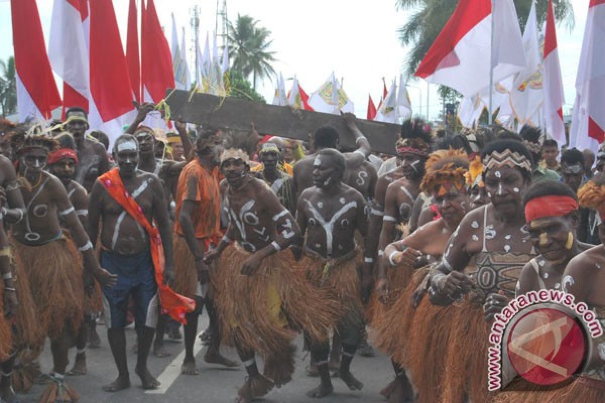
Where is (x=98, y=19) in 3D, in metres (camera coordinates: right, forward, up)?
(-2.72, 11.59, 2.43)

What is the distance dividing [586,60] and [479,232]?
23.0 ft

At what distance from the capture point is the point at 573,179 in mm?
9320

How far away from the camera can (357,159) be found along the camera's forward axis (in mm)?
8352

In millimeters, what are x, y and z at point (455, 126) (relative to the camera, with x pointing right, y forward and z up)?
(3832, 21797, 1875)

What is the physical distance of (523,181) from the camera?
15.5 ft

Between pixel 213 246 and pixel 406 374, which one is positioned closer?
pixel 406 374

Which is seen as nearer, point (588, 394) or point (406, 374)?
point (588, 394)

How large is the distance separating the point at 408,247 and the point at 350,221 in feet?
4.25

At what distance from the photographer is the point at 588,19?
10977 millimetres

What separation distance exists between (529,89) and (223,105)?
30.5 feet

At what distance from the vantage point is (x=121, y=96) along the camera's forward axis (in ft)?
37.3

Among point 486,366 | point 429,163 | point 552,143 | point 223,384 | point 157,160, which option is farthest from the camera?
point 552,143

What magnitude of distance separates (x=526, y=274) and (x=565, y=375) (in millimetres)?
942

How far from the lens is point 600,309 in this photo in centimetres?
349

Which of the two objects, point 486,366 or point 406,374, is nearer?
point 486,366

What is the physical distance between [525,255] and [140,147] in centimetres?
483

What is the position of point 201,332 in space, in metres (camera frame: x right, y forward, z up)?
(-1.10, 9.43, -1.42)

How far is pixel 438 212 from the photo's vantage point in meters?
6.04

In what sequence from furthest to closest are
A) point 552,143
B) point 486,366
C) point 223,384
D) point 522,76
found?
point 522,76, point 552,143, point 223,384, point 486,366

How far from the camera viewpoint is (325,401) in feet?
22.3

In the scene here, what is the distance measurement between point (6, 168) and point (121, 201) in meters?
1.10

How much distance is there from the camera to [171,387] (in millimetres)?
7141
